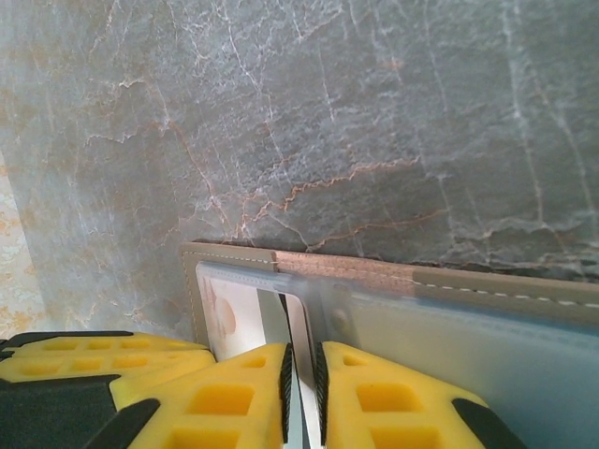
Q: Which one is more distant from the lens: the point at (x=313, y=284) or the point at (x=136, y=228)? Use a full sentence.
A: Between the point at (x=313, y=284) and the point at (x=136, y=228), the greater distance from the camera belongs to the point at (x=136, y=228).
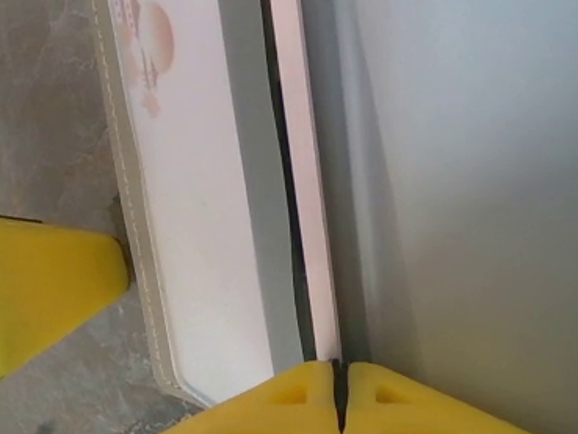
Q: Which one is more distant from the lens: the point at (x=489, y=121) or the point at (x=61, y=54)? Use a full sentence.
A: Between the point at (x=489, y=121) and the point at (x=61, y=54), the greater distance from the camera belongs to the point at (x=61, y=54).
